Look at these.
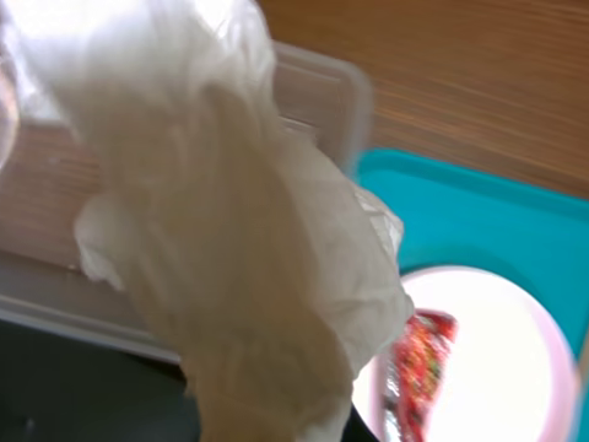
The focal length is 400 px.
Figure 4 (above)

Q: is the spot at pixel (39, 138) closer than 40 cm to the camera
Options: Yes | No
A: Yes
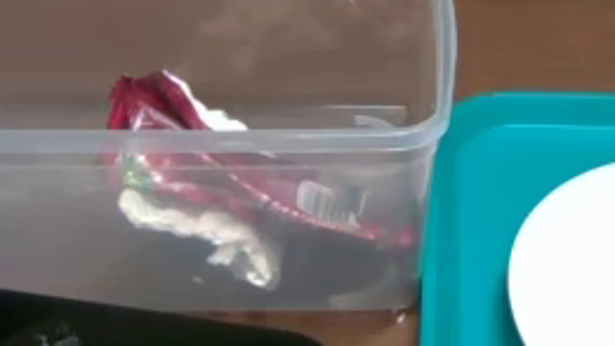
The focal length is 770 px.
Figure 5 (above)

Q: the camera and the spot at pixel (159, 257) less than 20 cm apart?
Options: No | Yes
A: No
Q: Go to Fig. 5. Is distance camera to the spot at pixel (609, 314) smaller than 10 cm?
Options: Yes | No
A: No
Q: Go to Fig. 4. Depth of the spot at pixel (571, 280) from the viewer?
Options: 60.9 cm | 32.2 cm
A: 32.2 cm
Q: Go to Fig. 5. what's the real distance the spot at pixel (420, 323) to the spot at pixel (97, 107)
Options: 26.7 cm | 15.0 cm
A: 26.7 cm
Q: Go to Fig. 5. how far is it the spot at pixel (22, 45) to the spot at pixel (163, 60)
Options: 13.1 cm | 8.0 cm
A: 8.0 cm
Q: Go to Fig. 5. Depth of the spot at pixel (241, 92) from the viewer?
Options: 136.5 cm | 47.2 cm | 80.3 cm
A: 47.2 cm
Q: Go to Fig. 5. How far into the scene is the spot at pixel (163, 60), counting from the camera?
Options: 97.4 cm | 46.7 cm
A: 46.7 cm
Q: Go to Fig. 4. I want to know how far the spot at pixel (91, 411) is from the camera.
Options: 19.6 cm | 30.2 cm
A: 30.2 cm
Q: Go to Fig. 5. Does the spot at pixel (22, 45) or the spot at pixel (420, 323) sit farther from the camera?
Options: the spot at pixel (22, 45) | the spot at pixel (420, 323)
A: the spot at pixel (22, 45)
